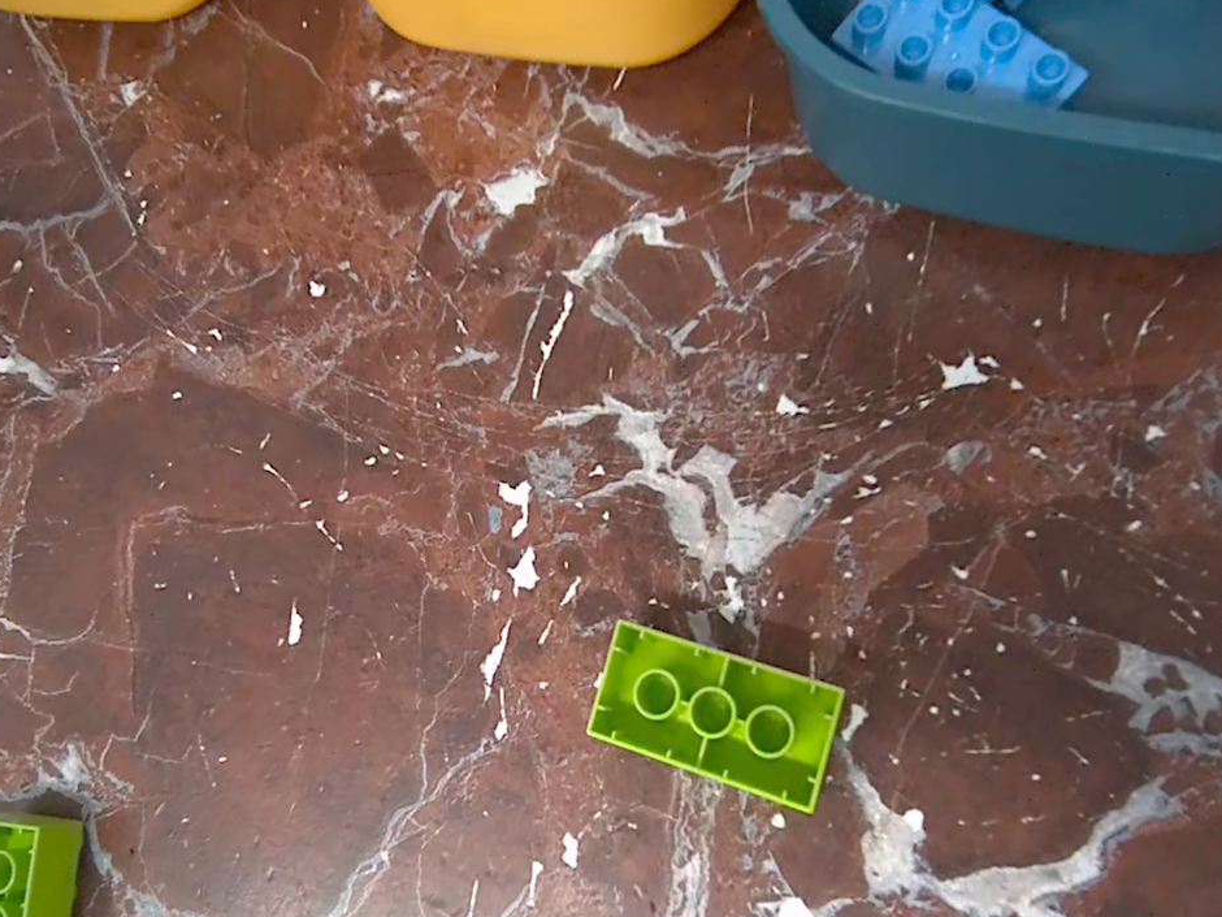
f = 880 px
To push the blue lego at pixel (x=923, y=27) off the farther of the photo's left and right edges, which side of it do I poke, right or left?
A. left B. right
B.
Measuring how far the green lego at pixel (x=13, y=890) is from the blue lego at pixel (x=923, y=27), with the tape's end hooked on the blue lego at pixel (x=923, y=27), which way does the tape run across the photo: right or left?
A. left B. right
A.
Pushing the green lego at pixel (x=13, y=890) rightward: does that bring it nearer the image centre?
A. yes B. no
A.
